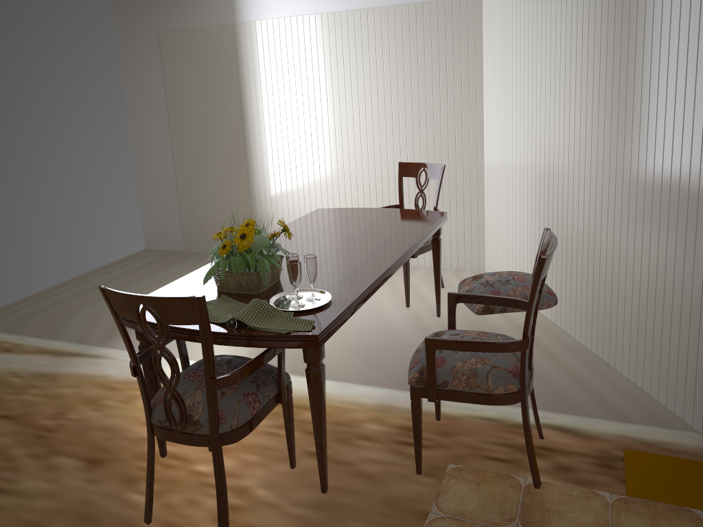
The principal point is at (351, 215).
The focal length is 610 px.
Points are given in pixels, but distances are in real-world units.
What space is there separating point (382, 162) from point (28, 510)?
3.19m

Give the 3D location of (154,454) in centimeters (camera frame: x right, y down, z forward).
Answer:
(-58, 71, 179)

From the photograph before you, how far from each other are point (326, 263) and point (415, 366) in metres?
0.60

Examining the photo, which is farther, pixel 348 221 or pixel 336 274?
pixel 348 221

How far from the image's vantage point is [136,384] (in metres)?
3.10

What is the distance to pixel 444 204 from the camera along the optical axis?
4.54 metres

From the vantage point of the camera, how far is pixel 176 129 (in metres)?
5.29

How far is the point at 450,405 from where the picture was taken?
2725 mm

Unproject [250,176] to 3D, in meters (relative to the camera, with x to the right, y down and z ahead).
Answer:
(-0.85, -0.33, 5.12)

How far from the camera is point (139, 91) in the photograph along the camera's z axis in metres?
5.37

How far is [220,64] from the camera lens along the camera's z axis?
196 inches

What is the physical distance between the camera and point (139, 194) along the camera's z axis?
18.5 feet

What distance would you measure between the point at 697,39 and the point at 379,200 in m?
2.76

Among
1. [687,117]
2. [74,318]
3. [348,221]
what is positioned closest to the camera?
[687,117]

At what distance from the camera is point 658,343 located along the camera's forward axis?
2628 mm

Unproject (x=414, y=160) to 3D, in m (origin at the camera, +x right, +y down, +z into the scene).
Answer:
(0.47, -0.41, 4.55)

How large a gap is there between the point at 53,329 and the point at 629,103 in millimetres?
3594

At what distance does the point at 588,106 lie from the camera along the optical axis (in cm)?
298

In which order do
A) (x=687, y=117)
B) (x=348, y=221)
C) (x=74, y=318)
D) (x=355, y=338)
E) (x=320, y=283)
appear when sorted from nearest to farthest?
(x=320, y=283) < (x=687, y=117) < (x=348, y=221) < (x=355, y=338) < (x=74, y=318)

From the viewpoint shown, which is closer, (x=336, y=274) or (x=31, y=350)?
(x=336, y=274)

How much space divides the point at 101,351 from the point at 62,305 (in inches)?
41.1

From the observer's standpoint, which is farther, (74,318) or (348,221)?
(74,318)

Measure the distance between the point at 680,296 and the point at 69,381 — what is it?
2944 mm
